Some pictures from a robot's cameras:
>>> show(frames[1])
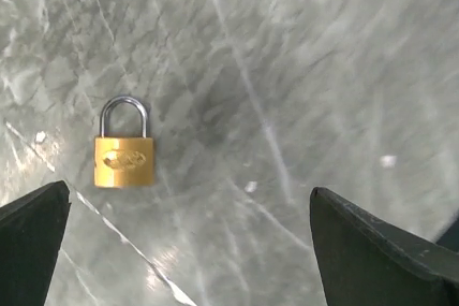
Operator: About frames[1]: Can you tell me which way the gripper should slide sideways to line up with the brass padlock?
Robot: Left
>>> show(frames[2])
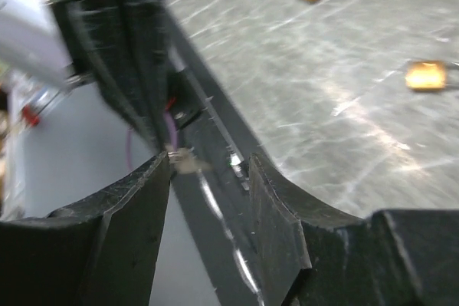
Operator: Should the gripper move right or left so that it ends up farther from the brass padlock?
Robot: Left
